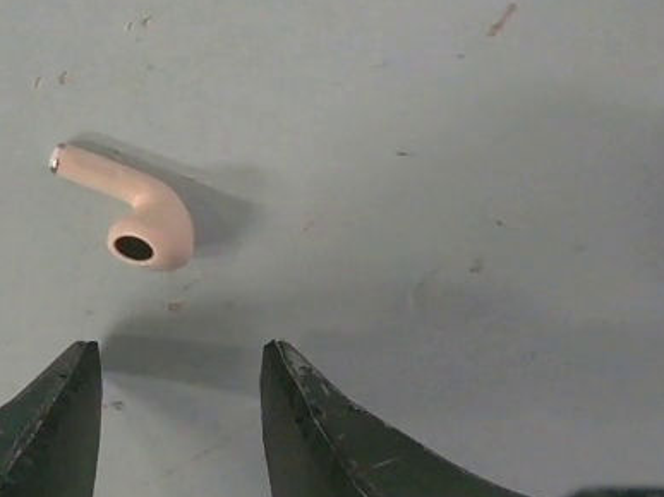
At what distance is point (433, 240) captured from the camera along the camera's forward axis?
0.528ft

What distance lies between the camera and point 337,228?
154 millimetres

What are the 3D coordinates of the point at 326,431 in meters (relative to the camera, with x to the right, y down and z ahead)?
(-0.001, 0.024, 0.096)

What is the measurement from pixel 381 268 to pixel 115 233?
0.057 meters

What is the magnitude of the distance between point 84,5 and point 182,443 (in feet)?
0.302

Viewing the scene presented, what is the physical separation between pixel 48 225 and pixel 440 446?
0.101 m

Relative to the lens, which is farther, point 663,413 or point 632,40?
point 663,413

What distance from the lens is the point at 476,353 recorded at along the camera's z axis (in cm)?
17.1

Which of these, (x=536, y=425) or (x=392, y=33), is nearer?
(x=392, y=33)

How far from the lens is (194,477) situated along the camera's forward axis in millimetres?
160

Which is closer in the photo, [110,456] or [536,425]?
[110,456]

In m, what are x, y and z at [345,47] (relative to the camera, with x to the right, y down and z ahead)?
(0.002, -0.038, 0.145)

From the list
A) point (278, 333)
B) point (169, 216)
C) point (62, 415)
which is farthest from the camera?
point (278, 333)

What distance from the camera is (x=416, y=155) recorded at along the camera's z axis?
0.155 metres

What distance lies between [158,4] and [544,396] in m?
0.121

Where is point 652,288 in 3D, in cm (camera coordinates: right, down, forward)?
(6.9, 0.9, 17.9)

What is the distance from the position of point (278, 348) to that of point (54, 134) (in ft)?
0.192

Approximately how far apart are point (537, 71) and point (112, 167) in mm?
86

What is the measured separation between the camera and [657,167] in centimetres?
17.1

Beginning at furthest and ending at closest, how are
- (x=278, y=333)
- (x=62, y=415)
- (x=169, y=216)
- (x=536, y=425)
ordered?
(x=536, y=425) → (x=278, y=333) → (x=169, y=216) → (x=62, y=415)

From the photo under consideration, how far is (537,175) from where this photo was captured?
16.4 cm

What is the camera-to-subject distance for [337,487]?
7.8 cm

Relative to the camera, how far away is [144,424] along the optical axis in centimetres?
15.4
